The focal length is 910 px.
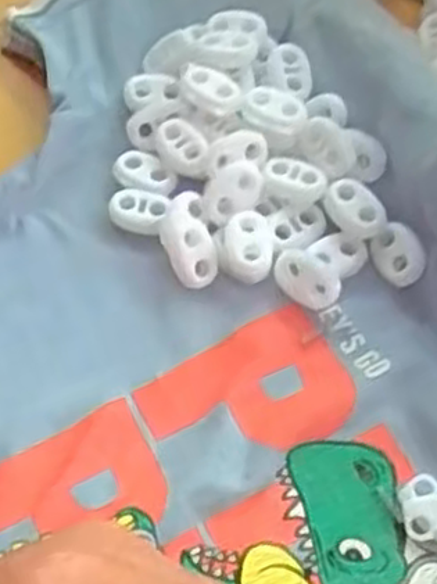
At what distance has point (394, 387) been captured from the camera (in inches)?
10.99

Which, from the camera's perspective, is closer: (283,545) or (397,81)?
(283,545)

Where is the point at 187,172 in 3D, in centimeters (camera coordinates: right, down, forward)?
(-1.0, -4.0, 30.8)

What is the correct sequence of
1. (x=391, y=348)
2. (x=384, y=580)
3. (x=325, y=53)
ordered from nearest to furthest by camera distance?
(x=384, y=580), (x=391, y=348), (x=325, y=53)

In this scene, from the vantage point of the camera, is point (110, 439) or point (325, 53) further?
point (325, 53)

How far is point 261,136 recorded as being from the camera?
1.009ft

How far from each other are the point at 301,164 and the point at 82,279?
0.082 metres

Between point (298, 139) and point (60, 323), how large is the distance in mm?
101

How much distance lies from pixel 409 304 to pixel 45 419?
12.1cm

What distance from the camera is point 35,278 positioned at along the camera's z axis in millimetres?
297

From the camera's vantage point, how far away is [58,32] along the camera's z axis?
0.338 meters

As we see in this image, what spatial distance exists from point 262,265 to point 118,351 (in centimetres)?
5.4

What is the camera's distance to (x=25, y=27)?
33.6 cm

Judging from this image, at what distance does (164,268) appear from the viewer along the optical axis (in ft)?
0.986

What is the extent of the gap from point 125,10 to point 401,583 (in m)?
0.226

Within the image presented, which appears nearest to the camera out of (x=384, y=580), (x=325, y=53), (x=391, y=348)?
(x=384, y=580)

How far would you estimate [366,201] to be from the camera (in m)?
0.298

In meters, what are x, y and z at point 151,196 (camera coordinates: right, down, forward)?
(-0.023, -0.032, 0.307)

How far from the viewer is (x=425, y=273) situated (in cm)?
29.6

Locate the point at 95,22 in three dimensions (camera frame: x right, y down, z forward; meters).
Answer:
(-0.047, -0.101, 0.344)

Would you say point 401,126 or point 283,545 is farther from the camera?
point 401,126

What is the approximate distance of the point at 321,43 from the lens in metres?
0.328

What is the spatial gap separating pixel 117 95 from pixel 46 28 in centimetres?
4.0
